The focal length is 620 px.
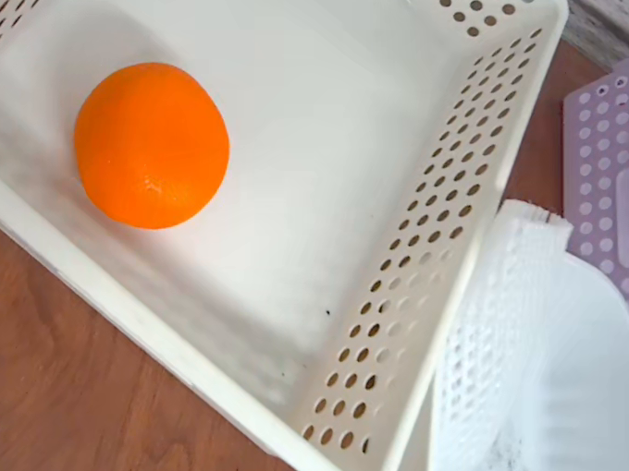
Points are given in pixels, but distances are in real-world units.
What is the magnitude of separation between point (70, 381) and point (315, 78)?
0.761 feet

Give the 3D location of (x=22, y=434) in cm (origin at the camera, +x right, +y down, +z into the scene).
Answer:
(-13.6, 8.6, 28.2)

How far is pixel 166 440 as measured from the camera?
12.57 inches

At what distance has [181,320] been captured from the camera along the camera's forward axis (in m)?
0.33

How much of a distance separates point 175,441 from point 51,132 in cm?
16.2

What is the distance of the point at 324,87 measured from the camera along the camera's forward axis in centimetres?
41.3

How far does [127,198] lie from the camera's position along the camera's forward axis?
0.28 metres

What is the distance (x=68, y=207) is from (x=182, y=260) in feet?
0.22

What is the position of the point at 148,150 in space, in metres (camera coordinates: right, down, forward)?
(-0.078, -0.036, 0.277)

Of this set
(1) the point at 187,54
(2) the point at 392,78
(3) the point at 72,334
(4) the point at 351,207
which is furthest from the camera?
(2) the point at 392,78

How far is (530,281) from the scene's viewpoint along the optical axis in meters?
0.35

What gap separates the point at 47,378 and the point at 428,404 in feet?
0.61

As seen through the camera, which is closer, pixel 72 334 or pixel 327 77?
pixel 72 334

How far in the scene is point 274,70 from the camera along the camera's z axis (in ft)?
1.29

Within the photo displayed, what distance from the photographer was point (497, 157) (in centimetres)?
38.0

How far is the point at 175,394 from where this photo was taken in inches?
12.85

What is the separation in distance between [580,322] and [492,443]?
104 millimetres

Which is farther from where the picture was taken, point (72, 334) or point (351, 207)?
point (351, 207)

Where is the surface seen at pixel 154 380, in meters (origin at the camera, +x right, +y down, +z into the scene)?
(-0.085, 0.069, 0.321)

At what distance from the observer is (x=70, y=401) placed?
0.971 feet

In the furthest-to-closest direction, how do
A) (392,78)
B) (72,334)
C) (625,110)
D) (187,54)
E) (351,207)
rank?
(625,110) > (392,78) > (351,207) > (187,54) > (72,334)

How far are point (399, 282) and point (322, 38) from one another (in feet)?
0.53

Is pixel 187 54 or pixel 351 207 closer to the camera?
pixel 187 54
